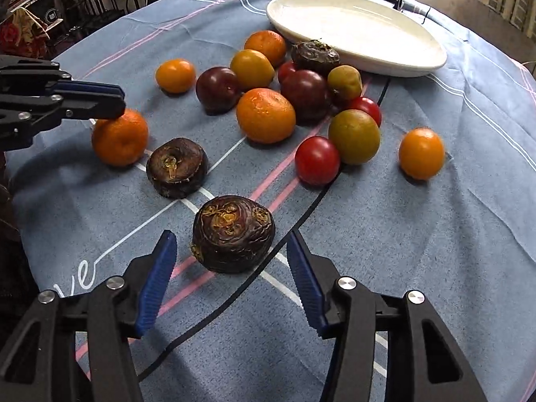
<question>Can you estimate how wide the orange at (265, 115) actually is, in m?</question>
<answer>approximately 0.041 meters</answer>
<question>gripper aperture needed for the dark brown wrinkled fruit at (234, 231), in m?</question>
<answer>approximately 0.042 meters</answer>
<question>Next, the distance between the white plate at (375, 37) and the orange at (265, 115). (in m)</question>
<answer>approximately 0.259 meters</answer>
